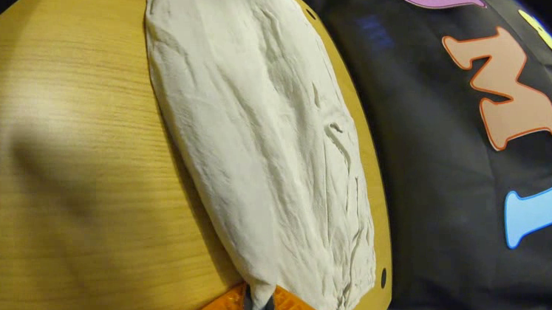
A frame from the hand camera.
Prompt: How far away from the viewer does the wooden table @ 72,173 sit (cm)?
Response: Maybe 6.0 centimeters.

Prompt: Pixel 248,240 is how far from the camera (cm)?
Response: Depth: 11.1 centimeters.

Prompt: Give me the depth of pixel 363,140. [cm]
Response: Pixel 363,140 sits about 52.4 centimeters away.

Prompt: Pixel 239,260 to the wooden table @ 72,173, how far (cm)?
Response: Estimated: 8.9 centimeters.

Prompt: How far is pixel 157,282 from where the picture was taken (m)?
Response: Pixel 157,282 sits about 0.074 meters away.

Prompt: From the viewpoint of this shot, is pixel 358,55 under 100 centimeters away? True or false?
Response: True

